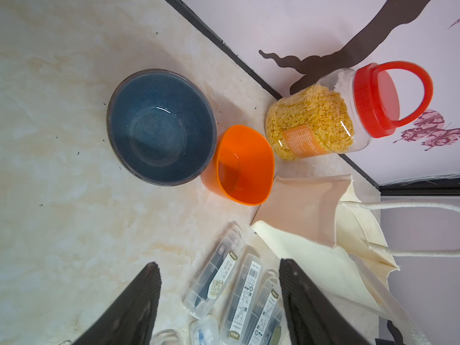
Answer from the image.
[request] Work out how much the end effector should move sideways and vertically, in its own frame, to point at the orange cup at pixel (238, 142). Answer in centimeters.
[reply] The gripper should go 3.5cm right and 3.1cm down.
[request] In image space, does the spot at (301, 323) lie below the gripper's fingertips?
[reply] Yes.
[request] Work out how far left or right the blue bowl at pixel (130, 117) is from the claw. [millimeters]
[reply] About 120mm left.
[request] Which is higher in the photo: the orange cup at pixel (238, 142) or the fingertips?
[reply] In the photo, the orange cup at pixel (238, 142) appears higher than the fingertips.
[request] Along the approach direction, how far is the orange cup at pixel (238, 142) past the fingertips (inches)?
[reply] Close to 10.0in.
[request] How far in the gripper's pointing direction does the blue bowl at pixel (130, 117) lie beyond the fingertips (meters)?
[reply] Approximately 0.202m.
